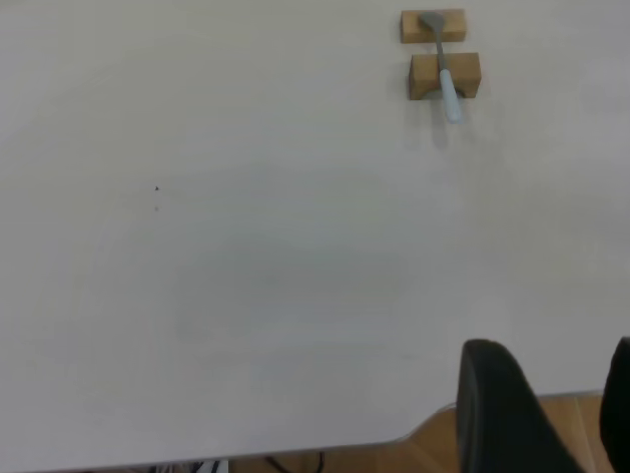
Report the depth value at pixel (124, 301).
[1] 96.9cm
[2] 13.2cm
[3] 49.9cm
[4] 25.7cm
[3]

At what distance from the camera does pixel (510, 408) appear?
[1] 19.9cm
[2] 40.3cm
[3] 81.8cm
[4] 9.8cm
[4]

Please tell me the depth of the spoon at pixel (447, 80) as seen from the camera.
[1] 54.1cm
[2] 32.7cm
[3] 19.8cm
[1]

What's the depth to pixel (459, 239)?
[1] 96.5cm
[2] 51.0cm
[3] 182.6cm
[2]

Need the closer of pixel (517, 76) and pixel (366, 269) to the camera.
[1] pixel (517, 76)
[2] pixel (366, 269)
[2]

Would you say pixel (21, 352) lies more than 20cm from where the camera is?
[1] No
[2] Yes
[2]

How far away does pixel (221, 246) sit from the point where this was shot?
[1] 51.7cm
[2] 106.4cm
[1]

